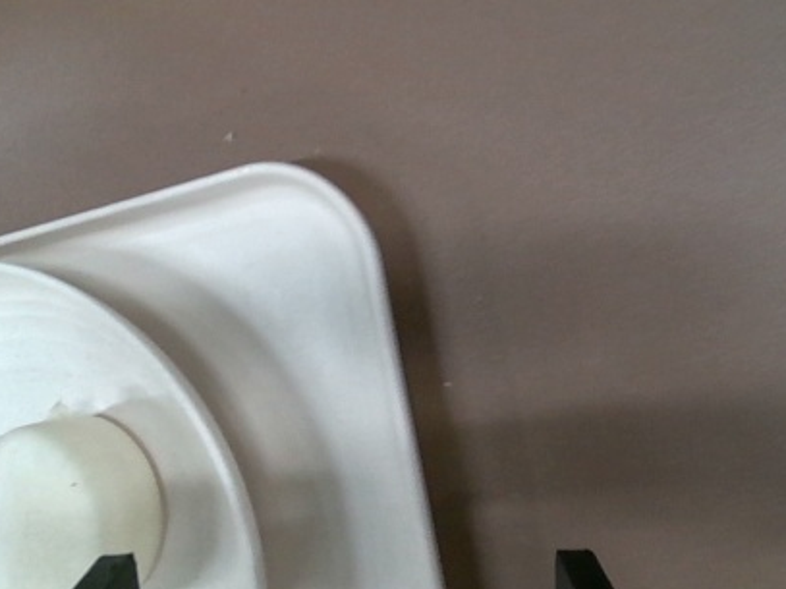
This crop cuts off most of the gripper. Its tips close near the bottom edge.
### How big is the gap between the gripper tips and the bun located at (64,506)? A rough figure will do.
4 in.

